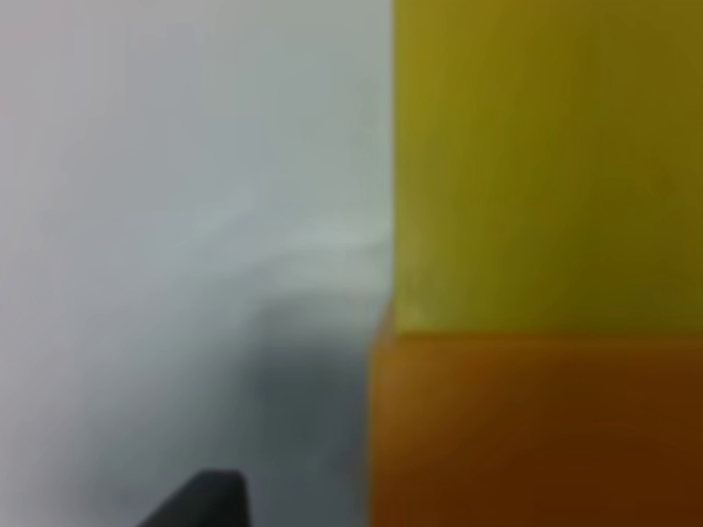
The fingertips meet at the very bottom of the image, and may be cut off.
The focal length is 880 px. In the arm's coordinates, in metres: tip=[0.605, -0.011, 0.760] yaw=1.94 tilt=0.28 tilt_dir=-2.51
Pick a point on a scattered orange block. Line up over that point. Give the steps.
Scattered orange block: at (561, 479)
Where the gripper would land: (479, 513)
Error right in the image ≈ 0.010 m
Error up in the image ≈ 0.010 m
Image right, in the arm's axes = (cos(yaw), sin(yaw)) = (cos(1.94), sin(1.94)) = (-0.361, 0.933)
Image up, in the arm's axes = (-sin(yaw), cos(yaw)) = (-0.933, -0.361)
Move = error right × image right + error up × image up = 0.010 × (-0.361, 0.933) + 0.010 × (-0.933, -0.361) = (-0.013, 0.006) m
Goal = tip + move = (0.605, -0.011) + (-0.013, 0.006) = (0.592, -0.005) m
Length of the move = √((-0.013)² + 0.006²) = 0.014 m
Lined up before the move (within 0.02 m)? 0.014 < 0.02, so yes
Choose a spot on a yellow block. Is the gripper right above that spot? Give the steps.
Yellow block: at (592, 135)
Where the gripper would land: (479, 513)
Error right in the image ≈ 0.013 m
Error up in the image ≈ 0.050 m
Image right, in the arm's axes = (cos(yaw), sin(yaw)) = (cos(1.94), sin(1.94)) = (-0.361, 0.933)
Image up, in the arm's axes = (-sin(yaw), cos(yaw)) = (-0.933, -0.361)
Move = error right × image right + error up × image up = 0.013 × (-0.361, 0.933) + 0.050 × (-0.933, -0.361) = (-0.051, -0.006) m
Goal = tip + move = (0.605, -0.011) + (-0.051, -0.006) = (0.554, -0.017) m
Length of the move = √((-0.051)² + (-0.006)²) = 0.051 m
Lined up (within 0.02 m)? 0.051 ≥ 0.02, so no
